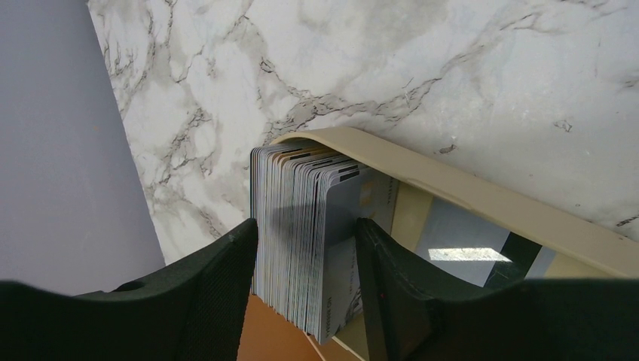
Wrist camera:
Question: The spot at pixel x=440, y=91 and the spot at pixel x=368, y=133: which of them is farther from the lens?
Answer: the spot at pixel x=368, y=133

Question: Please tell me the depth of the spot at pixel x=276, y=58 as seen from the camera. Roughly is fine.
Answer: 208 mm

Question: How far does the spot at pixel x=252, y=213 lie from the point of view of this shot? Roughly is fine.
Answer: 162 mm

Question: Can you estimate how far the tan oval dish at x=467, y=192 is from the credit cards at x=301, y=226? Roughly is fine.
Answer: 68 mm

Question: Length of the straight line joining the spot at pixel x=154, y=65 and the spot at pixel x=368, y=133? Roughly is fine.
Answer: 234 mm

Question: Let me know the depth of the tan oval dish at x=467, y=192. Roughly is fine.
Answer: 124 mm

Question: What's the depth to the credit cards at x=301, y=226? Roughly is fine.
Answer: 141 mm

